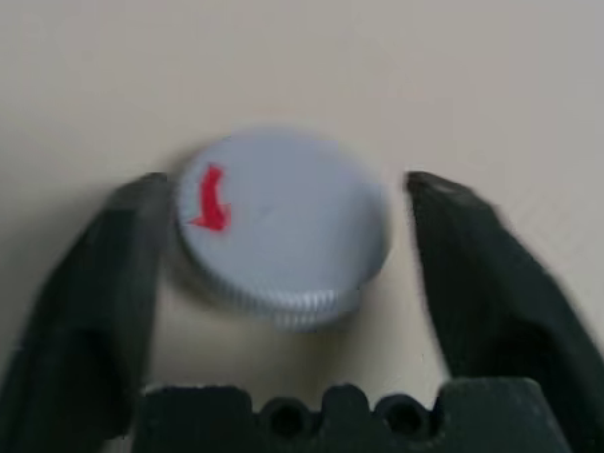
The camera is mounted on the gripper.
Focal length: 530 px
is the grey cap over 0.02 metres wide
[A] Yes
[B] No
A

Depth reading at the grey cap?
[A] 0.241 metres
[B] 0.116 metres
B

